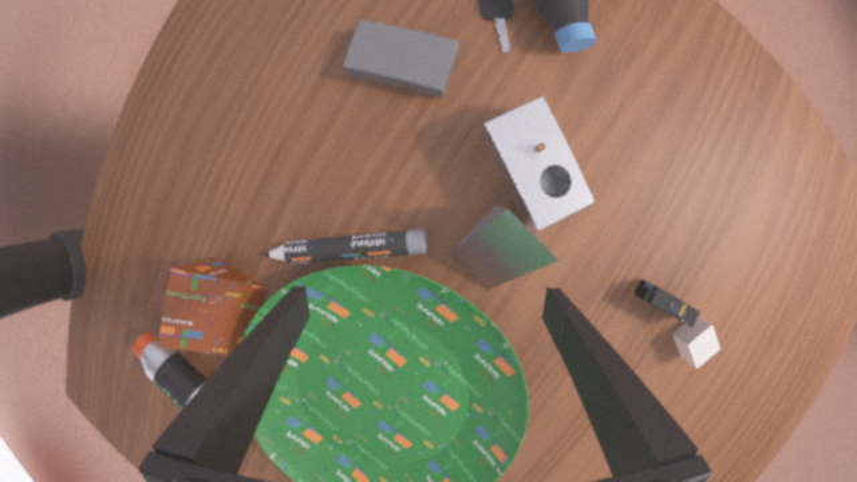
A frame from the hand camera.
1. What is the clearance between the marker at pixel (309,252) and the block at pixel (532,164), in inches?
2.8
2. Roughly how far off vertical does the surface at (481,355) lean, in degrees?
60
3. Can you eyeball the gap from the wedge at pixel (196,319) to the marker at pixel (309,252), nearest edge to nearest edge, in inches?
1.1
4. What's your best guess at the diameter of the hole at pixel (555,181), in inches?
0.9
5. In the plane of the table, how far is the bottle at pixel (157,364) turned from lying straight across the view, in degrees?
36
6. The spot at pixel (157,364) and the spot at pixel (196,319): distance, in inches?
3.4
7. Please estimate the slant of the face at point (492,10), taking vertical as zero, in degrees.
90
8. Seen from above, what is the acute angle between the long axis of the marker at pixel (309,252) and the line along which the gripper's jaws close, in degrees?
6
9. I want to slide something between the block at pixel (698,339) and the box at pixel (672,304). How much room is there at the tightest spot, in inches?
0.6
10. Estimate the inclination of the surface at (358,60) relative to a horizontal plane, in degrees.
1
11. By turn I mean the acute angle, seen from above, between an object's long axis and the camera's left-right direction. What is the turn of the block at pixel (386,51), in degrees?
17
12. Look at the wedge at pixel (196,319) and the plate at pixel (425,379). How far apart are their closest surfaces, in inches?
1.0
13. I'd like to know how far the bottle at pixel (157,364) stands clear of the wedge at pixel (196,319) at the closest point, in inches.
1.4
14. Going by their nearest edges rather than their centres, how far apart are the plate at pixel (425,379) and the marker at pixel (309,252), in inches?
0.5
